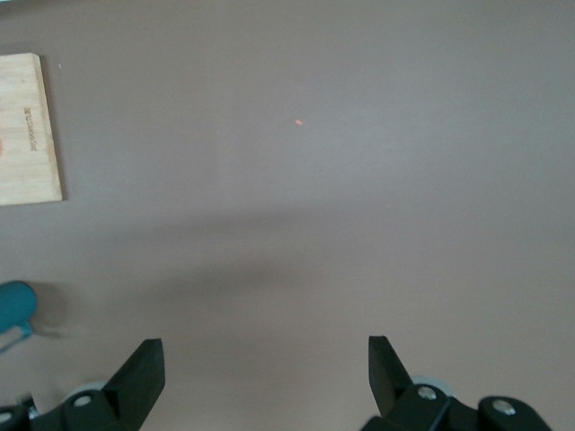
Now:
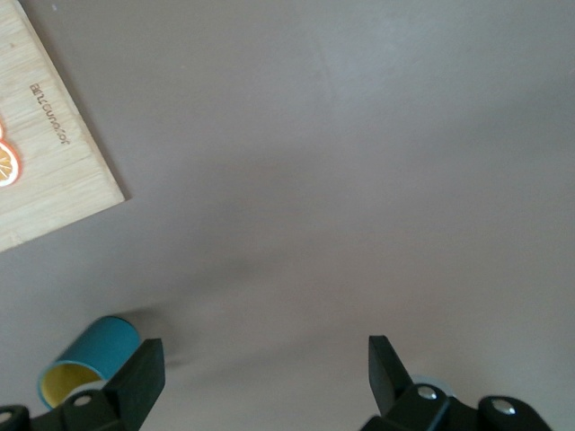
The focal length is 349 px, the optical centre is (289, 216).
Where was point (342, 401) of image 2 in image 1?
[175, 407]
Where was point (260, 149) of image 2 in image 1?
[164, 194]
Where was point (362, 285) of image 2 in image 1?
[212, 315]
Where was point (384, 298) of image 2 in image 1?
[225, 330]
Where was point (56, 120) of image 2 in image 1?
[33, 134]
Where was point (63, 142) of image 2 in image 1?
[32, 149]
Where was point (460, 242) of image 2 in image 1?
[290, 304]
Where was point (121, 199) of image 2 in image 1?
[59, 199]
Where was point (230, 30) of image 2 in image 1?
[166, 112]
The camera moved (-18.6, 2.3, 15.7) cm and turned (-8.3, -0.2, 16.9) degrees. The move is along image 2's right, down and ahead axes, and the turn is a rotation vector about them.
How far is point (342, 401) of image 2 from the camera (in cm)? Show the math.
Same point in image 1: (175, 407)
Lens distortion: small
Corrected for the turn = (175, 407) rotated by (8.3, 0.2, -16.9) degrees = (233, 368)
Parallax in x = 233 - 342 = -109 px
Pixels from centre = 233 - 289 = -56 px
Depth = (focal length × move right - pixels from centre × move ahead) / parallax = (349 × (-18.6) - (-56) × 15.7) / (-109) = (-6491.4 - (-879.2)) / (-109) = -5612.2 / (-109) = 51.5 cm
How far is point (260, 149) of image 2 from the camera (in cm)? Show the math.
Same point in image 1: (164, 194)
Lens distortion: small
Corrected for the turn = (164, 194) rotated by (8.3, 0.2, -16.9) degrees = (155, 181)
Parallax in x = 155 - 260 = -105 px
Pixels from centre = 155 - 289 = -134 px
Depth = (focal length × move right - pixels from centre × move ahead) / parallax = (349 × (-18.6) - (-134) × 15.7) / (-105) = (-6491.4 - (-2103.8)) / (-105) = -4387.6 / (-105) = 41.8 cm
